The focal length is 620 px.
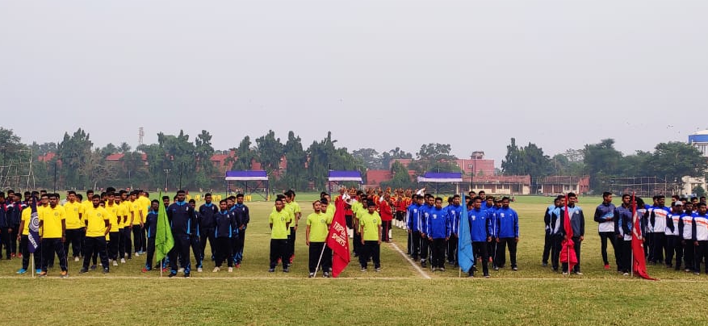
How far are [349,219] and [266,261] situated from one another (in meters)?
4.16

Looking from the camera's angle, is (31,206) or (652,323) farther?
(31,206)

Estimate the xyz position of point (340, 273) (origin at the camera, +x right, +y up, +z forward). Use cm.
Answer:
(-32, -257, 1433)

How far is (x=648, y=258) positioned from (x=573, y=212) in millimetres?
4018

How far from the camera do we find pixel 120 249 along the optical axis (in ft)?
55.2

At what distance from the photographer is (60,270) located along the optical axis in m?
14.7

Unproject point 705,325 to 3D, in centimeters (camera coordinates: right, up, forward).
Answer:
(506, -234, 889)

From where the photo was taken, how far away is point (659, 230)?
1560cm

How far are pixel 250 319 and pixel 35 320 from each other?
317 centimetres

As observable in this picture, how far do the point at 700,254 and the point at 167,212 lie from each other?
12.6 metres

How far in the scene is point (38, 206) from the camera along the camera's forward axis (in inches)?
556

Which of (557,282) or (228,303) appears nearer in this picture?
(228,303)

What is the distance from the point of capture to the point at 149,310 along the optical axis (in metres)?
10.0

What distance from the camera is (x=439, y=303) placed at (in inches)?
418

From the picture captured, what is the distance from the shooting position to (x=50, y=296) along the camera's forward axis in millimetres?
11201

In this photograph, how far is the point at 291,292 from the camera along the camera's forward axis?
1167 cm

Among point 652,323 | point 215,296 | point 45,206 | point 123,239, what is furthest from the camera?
point 123,239

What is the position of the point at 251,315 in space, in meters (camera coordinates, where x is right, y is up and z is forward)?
(-1.59, -2.37, 9.64)

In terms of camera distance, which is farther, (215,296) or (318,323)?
(215,296)

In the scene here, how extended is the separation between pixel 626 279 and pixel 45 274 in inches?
507

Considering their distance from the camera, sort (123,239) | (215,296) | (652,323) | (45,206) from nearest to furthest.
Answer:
(652,323) < (215,296) < (45,206) < (123,239)

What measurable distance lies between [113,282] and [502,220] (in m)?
8.81

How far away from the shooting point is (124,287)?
12314 millimetres
